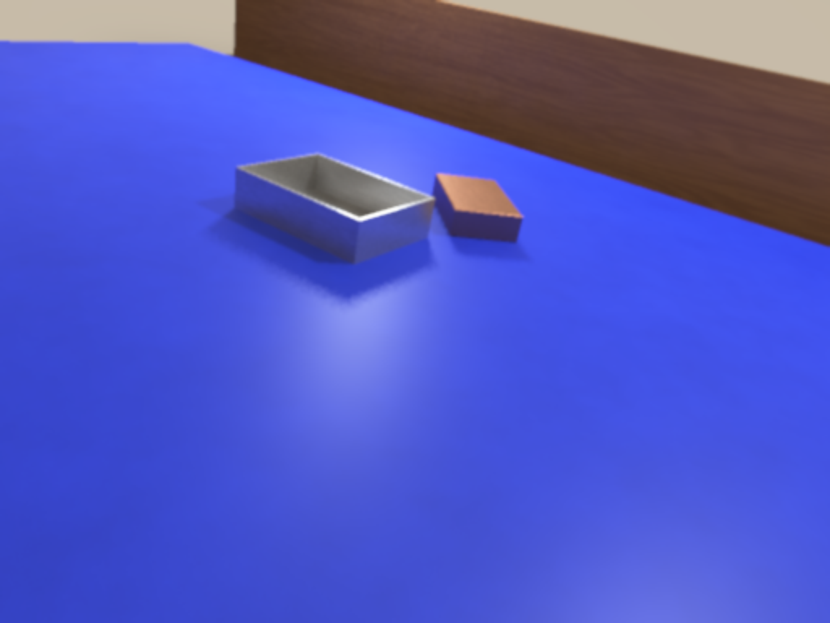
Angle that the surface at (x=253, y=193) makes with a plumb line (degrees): 0
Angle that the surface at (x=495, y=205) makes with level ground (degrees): 1
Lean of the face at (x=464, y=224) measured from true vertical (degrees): 0
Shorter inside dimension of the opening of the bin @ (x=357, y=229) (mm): 85
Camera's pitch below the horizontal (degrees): 27
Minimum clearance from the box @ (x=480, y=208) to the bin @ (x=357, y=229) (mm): 20
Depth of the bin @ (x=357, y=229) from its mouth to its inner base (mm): 30
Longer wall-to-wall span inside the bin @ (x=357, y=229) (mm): 118
